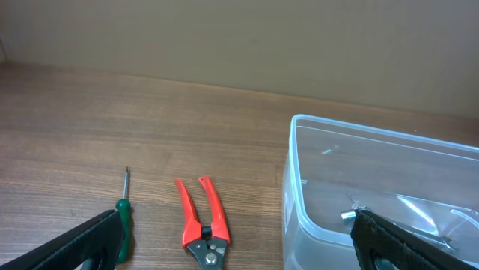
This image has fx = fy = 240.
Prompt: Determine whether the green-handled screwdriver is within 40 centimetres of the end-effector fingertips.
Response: yes

